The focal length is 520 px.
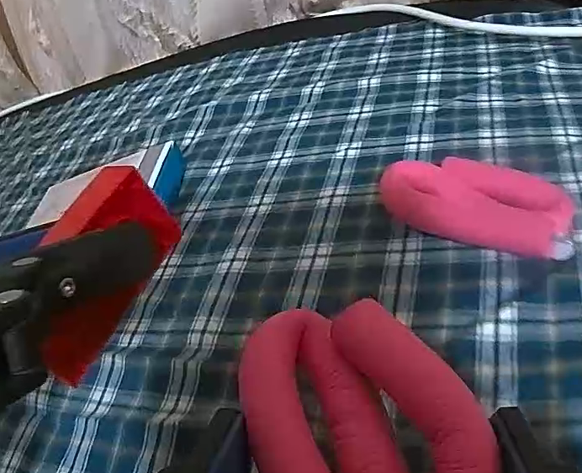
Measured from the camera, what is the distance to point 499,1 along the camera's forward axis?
366 millimetres

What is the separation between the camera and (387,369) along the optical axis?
0.368 ft

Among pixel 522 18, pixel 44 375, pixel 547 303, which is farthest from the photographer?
pixel 522 18

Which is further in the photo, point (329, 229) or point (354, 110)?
point (354, 110)

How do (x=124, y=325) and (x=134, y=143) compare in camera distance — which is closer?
(x=124, y=325)

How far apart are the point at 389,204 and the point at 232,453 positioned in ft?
0.438

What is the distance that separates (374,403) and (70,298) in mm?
81

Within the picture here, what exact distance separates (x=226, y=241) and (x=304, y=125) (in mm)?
99

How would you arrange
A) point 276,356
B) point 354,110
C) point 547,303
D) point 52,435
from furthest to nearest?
1. point 354,110
2. point 52,435
3. point 547,303
4. point 276,356

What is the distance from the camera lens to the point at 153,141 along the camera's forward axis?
14.16 inches

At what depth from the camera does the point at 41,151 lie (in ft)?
1.443

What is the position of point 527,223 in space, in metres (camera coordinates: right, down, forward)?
(0.084, -0.006, 0.172)

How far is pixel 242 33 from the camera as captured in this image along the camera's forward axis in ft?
1.554

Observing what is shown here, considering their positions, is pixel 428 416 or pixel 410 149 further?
pixel 410 149

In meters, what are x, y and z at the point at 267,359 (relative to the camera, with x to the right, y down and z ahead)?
(-0.006, 0.030, 0.124)

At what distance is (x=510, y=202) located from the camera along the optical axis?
190mm

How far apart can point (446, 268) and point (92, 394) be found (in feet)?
0.512

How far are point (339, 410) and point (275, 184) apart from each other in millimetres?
171

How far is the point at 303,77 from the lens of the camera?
1.190 feet

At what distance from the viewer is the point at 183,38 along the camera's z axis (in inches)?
19.64

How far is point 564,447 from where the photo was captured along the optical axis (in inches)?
5.01

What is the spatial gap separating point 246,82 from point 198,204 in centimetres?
14.8

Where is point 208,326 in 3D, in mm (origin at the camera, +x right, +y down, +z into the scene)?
(-34, 37, 210)
